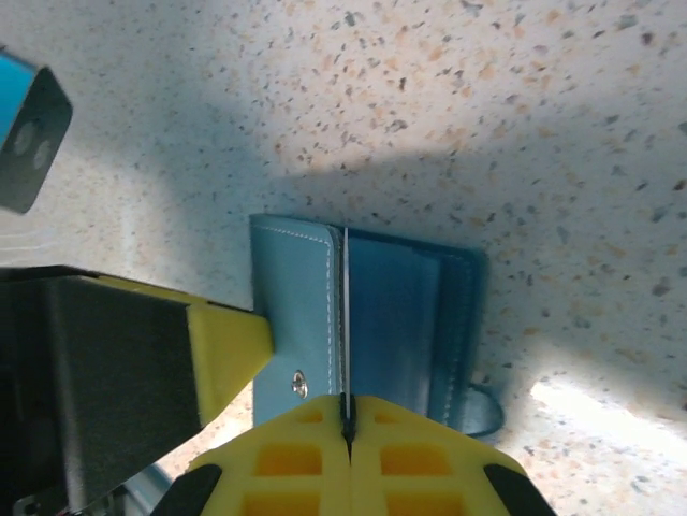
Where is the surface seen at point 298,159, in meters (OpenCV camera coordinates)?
(-0.017, -0.038, 0.156)

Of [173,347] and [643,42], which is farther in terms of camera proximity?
[173,347]

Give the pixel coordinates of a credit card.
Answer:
(346, 312)

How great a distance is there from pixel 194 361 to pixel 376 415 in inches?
2.43

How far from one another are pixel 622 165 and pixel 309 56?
103 mm

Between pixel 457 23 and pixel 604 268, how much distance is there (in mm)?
74

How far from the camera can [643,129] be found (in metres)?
0.091

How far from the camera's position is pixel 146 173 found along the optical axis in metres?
0.227

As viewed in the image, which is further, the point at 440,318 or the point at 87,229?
the point at 87,229

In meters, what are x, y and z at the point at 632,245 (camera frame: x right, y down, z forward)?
(0.066, -0.004, 0.095)

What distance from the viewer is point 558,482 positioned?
4.51 inches

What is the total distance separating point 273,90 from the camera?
15.8 centimetres

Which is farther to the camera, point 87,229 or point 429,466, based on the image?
point 87,229

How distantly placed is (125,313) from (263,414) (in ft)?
0.257

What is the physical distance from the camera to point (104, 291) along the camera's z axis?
10.8 centimetres

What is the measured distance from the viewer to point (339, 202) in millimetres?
147

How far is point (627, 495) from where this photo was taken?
104 millimetres

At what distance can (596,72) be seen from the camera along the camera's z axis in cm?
9.5
